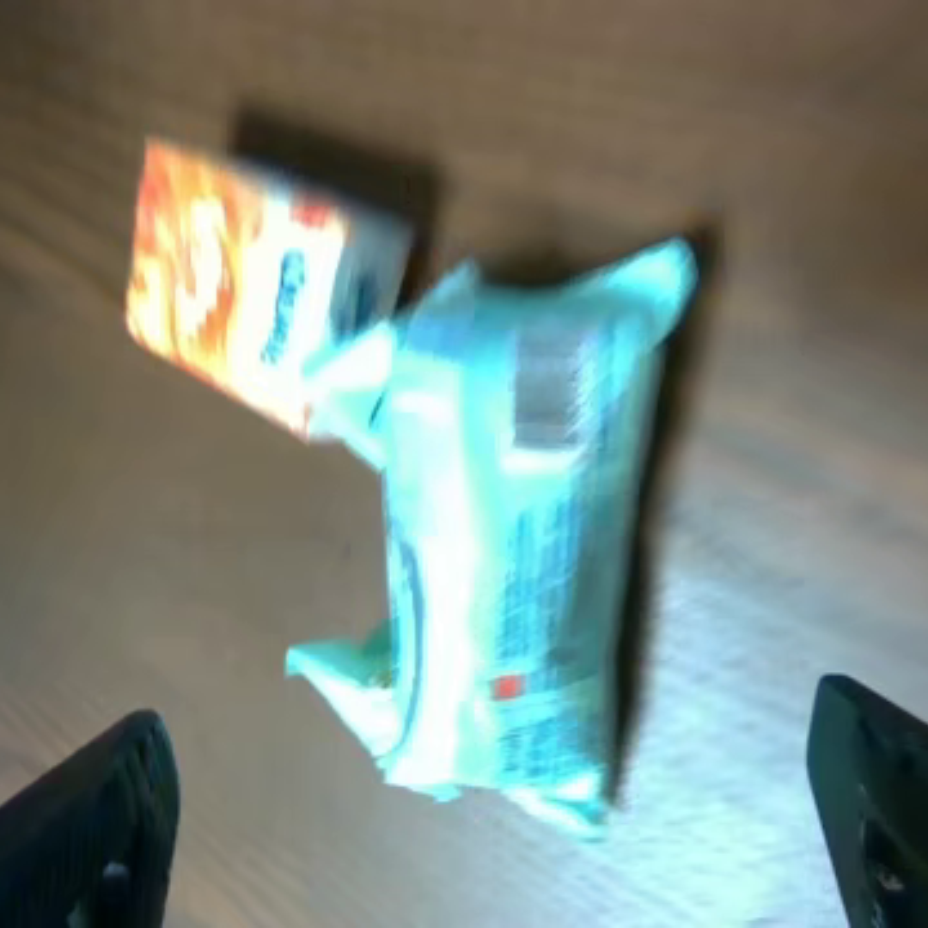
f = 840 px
Query: The orange box at (264, 261) to the right of fingertips? (yes/no)
Result: no
Query: To move toward the orange box at (264, 261), should the gripper go up or down in the image?
Result: up
Query: Which way, left or right, should the pale green packet be dragged across the image to reach the orange box at (264, 261)?
Result: left
Query: Is it true that advancing the gripper 10 cm would make its fingertips undershoot the pale green packet? (yes/no)
Result: no
Query: would the gripper's fingertips end up beyond the orange box at (264, 261) after going 5 cm forward? (yes/no)
Result: no
